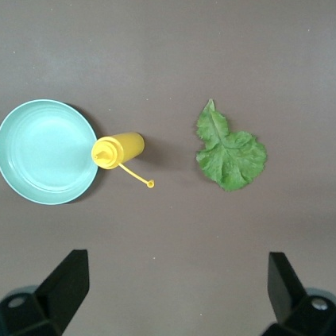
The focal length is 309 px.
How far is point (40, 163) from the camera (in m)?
0.591
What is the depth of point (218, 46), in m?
0.556
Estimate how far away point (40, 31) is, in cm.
56.8
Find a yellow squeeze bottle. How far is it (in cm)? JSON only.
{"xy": [120, 151], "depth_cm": 44.6}
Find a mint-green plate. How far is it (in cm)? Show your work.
Position in the image: (44, 153)
Edge pixels: (46, 99), (46, 204)
Size in the image = 204 - 99 = 105 px
Actual size: about 19.8 cm
Distance from the camera = focal length * actual size / size in the image = 309 * 19.8 / 105 = 58.3 cm
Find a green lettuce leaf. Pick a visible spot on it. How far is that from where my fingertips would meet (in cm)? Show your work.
Where the fingertips would meet: pixel (180, 258), depth: about 16.4 cm
Green lettuce leaf: pixel (229, 154), depth: about 57.1 cm
Forward = object depth - fingertip depth = 57.1 - 16.4 = 40.7 cm
Right of the fingertips: about 6.2 cm
Down from the fingertips: about -4.6 cm
Distance = sqrt(forward^2 + right^2 + down^2) = sqrt(40.7^2 + 6.2^2 + (-4.6)^2) = 41.4 cm
